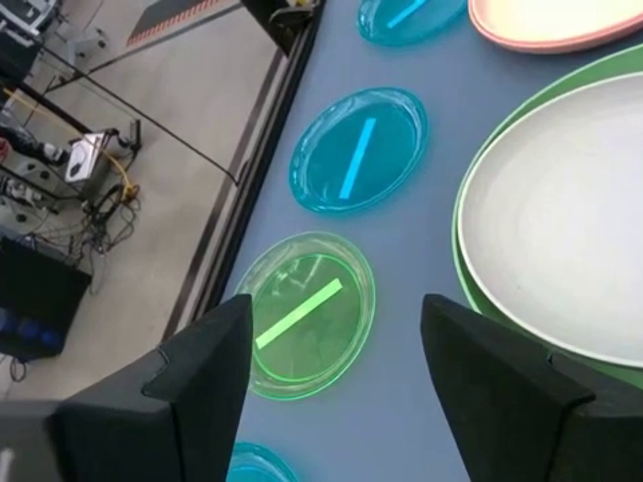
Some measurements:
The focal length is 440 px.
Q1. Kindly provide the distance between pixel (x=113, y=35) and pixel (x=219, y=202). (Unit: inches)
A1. Estimated: 125.5 inches.

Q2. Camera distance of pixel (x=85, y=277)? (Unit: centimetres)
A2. About 232.2 centimetres.

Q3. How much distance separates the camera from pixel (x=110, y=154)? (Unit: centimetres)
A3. Roughly 274.1 centimetres from the viewpoint.

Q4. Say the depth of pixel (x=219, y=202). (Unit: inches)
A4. Roughly 81.0 inches.

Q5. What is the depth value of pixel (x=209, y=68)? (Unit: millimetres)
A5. About 2770 millimetres.

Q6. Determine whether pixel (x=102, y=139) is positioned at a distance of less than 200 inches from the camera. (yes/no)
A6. yes

